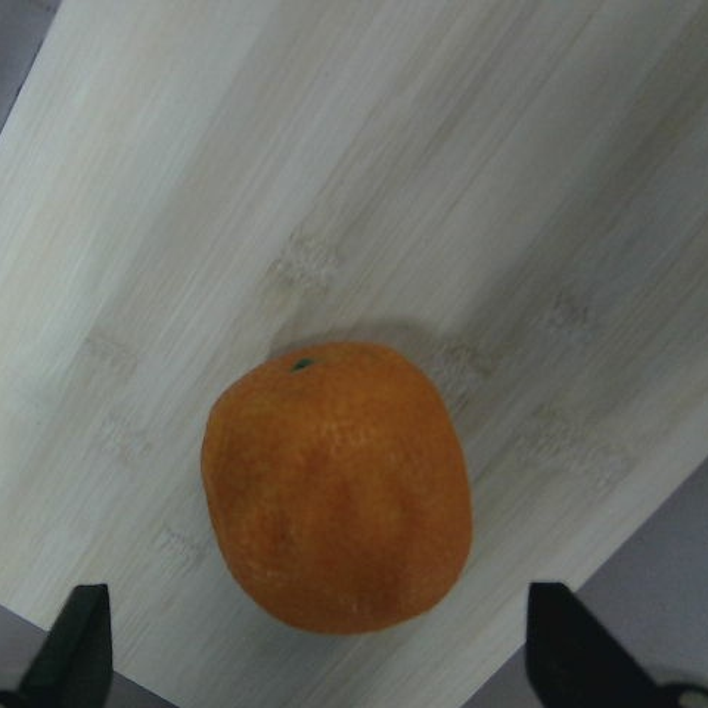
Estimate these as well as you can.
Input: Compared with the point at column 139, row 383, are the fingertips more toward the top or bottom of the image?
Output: Bottom
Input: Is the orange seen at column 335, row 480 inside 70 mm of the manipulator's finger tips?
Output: Yes
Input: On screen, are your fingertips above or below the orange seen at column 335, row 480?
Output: Below
